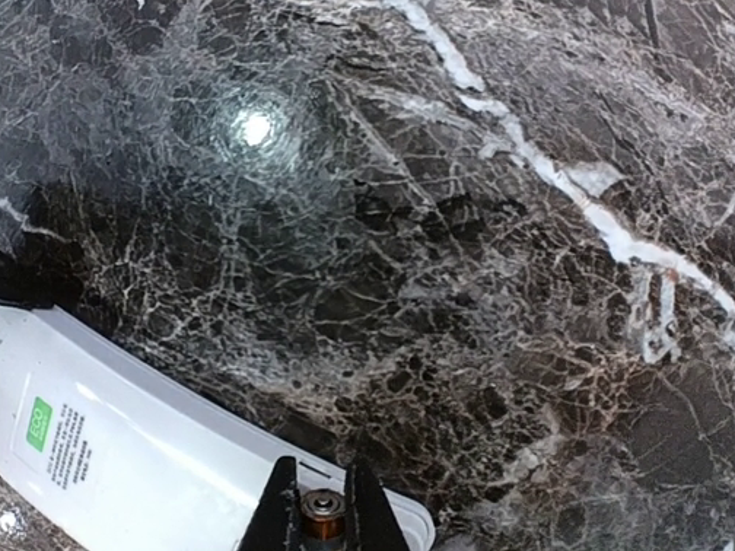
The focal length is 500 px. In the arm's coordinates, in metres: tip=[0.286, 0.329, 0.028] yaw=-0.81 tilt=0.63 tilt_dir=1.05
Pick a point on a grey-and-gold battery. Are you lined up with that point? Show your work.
Grey-and-gold battery: at (323, 505)
Going straight down, the gripper lands at: (322, 476)
Offset right in the image ~ 0.003 m
Offset up in the image ~ 0.000 m
Image right, in the arm's axes = (cos(yaw), sin(yaw)) = (cos(-0.81), sin(-0.81)) = (0.689, -0.724)
Image up, in the arm's axes = (-sin(yaw), cos(yaw)) = (0.724, 0.689)
Move = offset right * image right + offset up * image up = 0.003 * (0.689, -0.724) + 0.000 * (0.724, 0.689) = (0.002, -0.002) m
Target = tip + move = (0.286, 0.329) + (0.002, -0.002) = (0.288, 0.327) m
Distance to move = sqrt(0.002**2 + (-0.002)**2) = 0.003 m
Lined up (within 0.02 m)? 0.003 < 0.02, so yes
